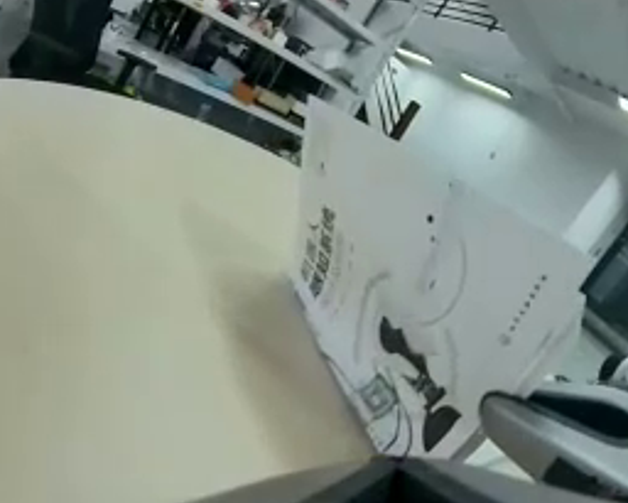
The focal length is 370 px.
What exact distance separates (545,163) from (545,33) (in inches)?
71.96

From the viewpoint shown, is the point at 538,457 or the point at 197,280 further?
the point at 197,280

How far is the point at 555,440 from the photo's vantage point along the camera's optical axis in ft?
0.427

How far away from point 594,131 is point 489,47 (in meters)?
1.999

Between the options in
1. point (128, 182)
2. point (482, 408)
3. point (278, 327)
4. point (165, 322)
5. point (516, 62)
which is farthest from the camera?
point (516, 62)

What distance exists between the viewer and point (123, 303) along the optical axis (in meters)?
0.268

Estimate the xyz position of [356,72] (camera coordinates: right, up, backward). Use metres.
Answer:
(0.291, 1.413, -2.775)

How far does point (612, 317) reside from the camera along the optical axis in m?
4.713

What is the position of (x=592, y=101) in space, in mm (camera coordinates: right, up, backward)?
(3129, 1846, -3379)

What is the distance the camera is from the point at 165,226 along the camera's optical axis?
1.261 ft

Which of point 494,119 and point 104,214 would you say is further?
point 494,119

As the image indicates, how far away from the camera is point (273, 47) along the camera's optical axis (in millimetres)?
2262

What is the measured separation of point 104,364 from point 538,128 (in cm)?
572.0

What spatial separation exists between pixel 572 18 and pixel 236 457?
4109 millimetres

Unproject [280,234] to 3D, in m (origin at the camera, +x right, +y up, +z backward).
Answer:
(-0.045, 0.023, -0.504)

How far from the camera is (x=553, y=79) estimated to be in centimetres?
371.4

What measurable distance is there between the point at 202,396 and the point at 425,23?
6.962 m

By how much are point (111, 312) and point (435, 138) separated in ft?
20.229

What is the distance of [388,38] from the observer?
2603mm

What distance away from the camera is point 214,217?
18.01 inches

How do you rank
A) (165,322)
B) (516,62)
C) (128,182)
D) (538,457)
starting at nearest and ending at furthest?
(538,457) < (165,322) < (128,182) < (516,62)

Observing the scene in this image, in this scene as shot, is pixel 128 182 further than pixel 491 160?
No

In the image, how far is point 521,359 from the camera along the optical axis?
16.3 centimetres
